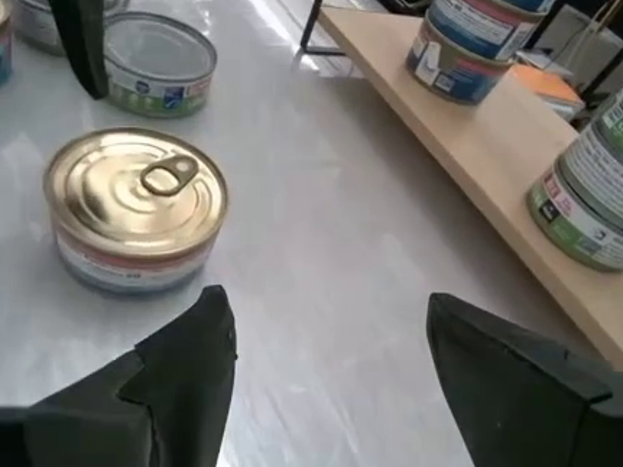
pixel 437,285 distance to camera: 318 millimetres.
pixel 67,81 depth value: 324 millimetres.
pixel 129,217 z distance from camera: 210 millimetres.
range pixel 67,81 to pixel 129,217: 176 millimetres.
